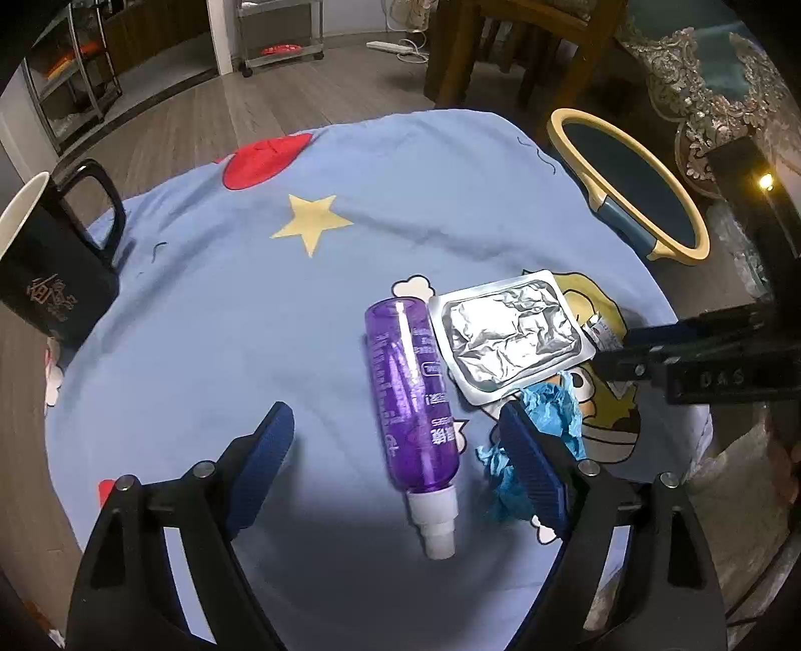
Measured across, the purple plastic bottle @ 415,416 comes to 3cm.
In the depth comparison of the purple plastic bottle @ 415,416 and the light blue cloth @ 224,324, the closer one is the purple plastic bottle.
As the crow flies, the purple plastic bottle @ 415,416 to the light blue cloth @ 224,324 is 12cm.
